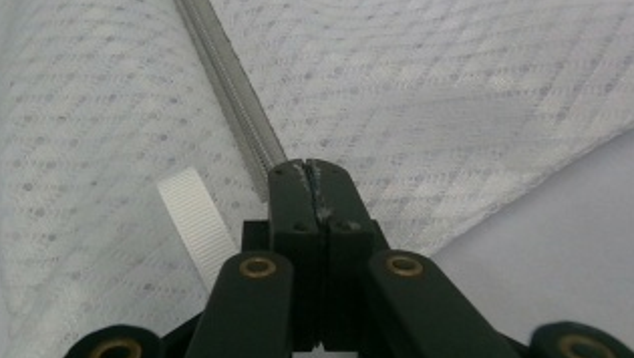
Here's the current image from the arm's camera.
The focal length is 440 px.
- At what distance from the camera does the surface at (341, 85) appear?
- 11.7 cm
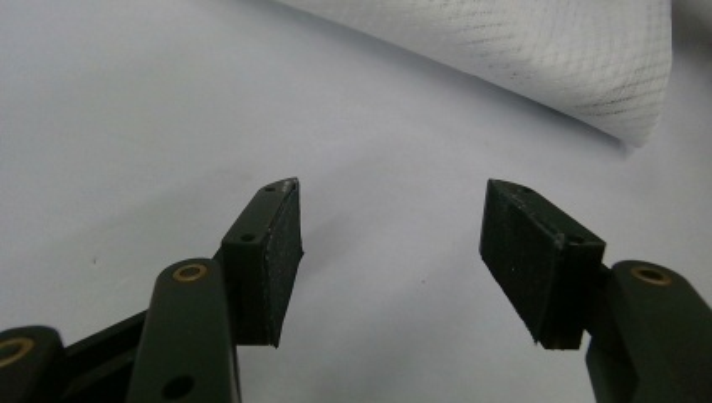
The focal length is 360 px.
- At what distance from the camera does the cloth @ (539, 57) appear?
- 16.2 cm
